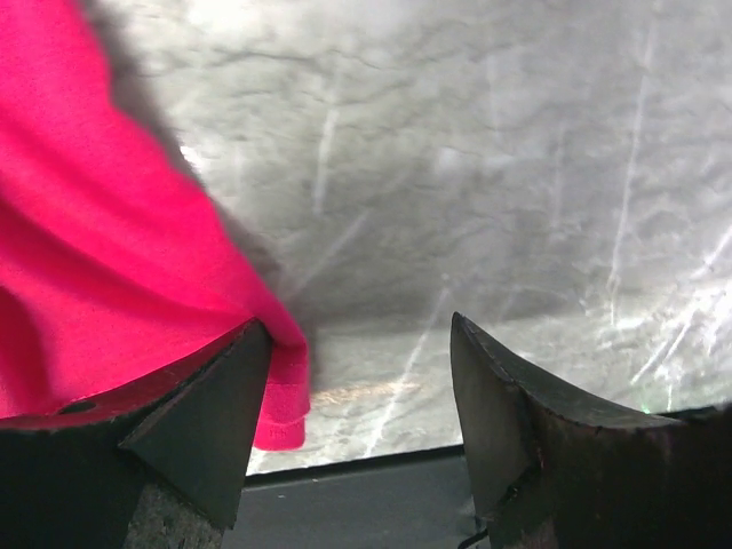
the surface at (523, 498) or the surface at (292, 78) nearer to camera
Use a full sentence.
Out of the surface at (523, 498) and the surface at (292, 78), closest to the camera is the surface at (523, 498).
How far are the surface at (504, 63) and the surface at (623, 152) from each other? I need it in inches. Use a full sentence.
The segment joining the surface at (504, 63) and the surface at (623, 152) has a length of 1.9 inches.
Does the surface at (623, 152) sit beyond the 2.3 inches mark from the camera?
Yes.
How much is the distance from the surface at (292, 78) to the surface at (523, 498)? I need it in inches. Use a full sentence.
The segment joining the surface at (292, 78) and the surface at (523, 498) has a length of 4.1 inches.
